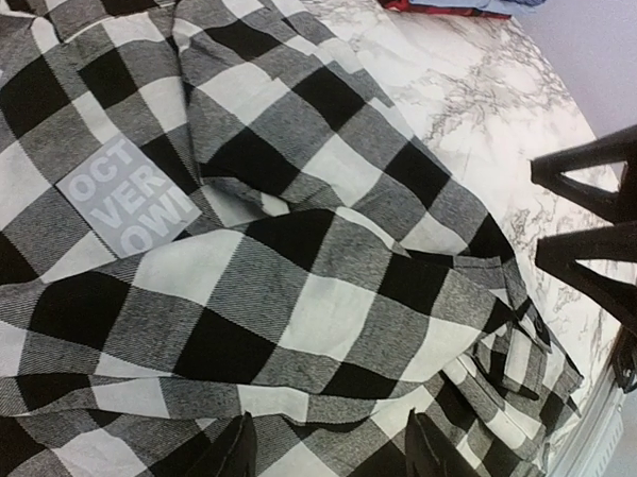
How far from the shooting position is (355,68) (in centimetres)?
24.2

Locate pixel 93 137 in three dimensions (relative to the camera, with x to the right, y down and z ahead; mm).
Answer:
(-131, -59, 175)

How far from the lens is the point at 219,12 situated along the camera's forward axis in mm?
214

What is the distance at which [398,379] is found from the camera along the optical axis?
0.591 ft

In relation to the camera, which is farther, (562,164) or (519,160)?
(519,160)

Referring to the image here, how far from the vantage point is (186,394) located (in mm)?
152

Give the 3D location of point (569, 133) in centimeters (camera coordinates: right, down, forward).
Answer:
(34.0, -14.6, 39.2)

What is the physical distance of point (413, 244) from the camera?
0.220m

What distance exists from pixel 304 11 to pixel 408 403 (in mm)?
294

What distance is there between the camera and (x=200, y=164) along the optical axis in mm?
183

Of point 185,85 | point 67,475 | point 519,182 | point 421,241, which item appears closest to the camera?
point 67,475

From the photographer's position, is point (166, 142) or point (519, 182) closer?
point (166, 142)

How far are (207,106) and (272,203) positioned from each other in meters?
0.066

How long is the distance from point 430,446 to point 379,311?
0.104m

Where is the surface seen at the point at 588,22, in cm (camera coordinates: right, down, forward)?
(42.3, -34.5, 38.3)

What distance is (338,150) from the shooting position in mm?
214

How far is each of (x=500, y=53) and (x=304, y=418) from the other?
1.493 feet

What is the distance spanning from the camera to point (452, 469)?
60mm

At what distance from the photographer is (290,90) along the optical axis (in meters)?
0.207

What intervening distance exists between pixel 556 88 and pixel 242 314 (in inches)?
20.90

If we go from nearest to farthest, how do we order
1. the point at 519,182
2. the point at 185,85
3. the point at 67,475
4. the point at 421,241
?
the point at 67,475
the point at 185,85
the point at 421,241
the point at 519,182

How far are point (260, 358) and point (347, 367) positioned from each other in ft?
0.145

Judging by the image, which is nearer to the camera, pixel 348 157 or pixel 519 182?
pixel 348 157
